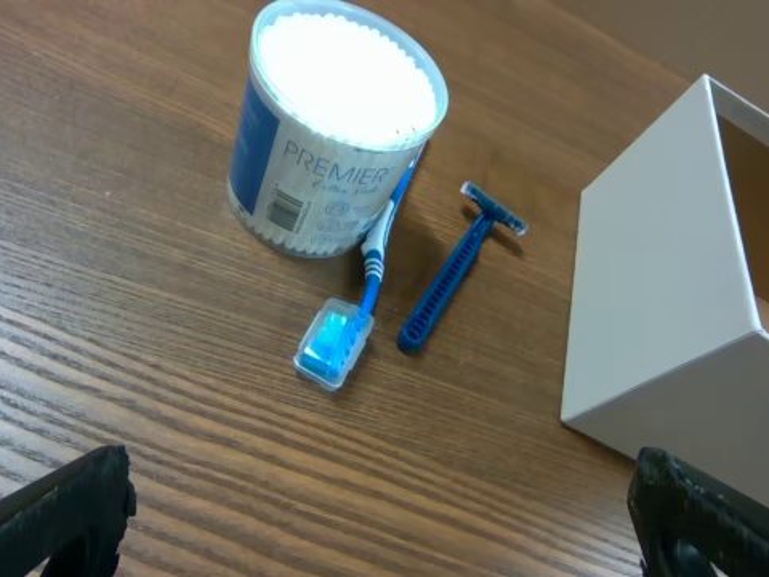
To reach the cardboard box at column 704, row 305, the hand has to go right.
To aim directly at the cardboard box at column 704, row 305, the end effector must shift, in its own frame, down.
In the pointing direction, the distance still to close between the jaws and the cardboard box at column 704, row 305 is 10.6cm.
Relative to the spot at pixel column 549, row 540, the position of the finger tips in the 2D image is higher.
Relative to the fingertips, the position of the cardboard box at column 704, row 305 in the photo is higher.
